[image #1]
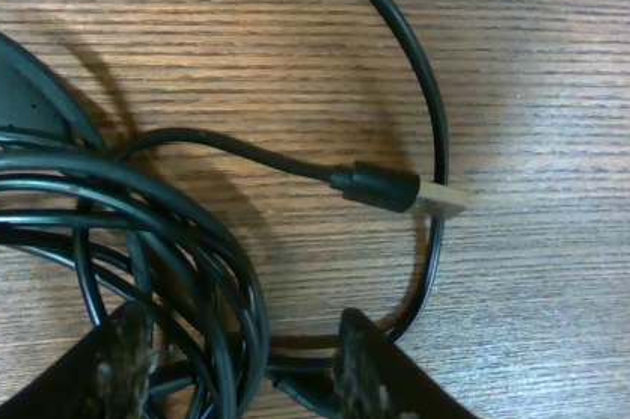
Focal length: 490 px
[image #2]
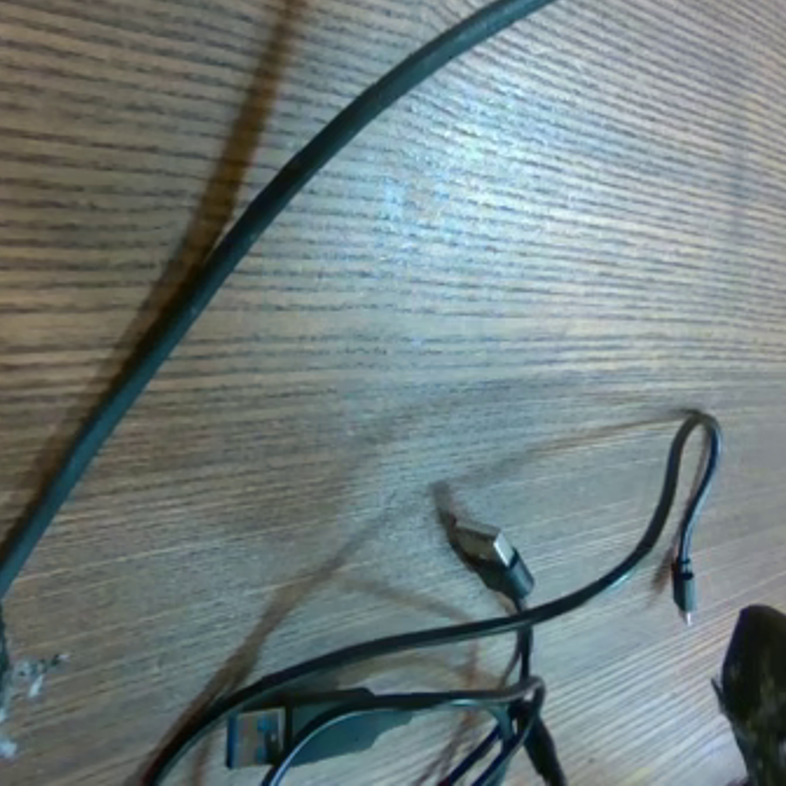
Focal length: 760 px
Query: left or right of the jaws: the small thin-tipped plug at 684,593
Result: right
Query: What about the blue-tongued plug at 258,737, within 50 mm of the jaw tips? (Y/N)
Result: N
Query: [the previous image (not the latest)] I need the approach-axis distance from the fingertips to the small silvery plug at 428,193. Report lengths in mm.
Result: 37 mm
